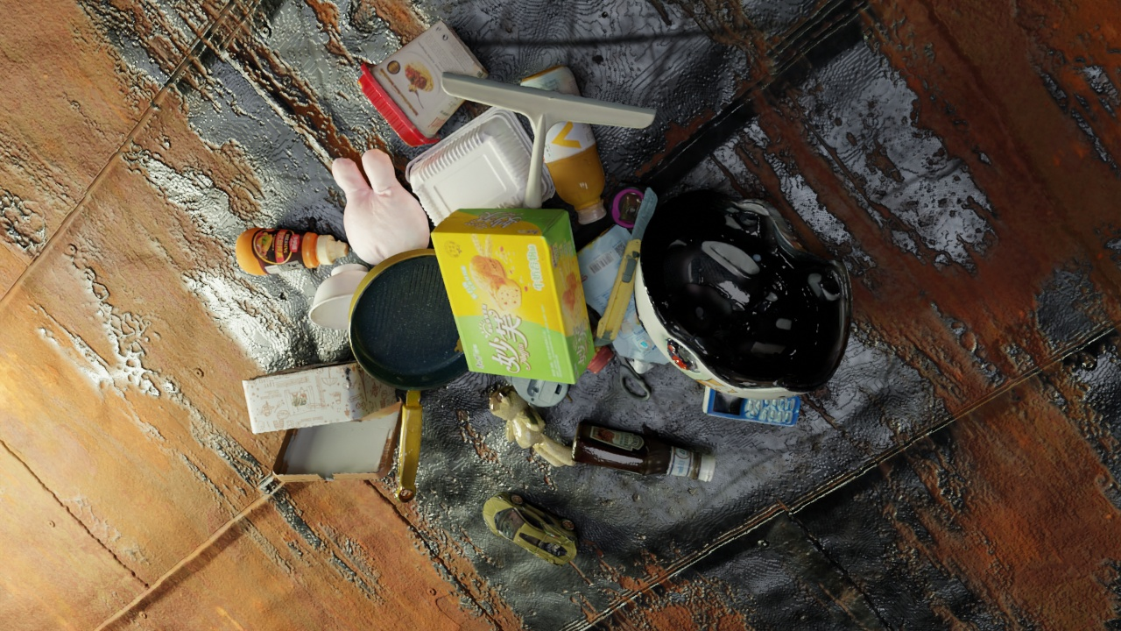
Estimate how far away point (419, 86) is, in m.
0.911
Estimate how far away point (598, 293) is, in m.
1.029
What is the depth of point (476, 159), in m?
0.996
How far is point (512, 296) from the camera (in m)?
0.953
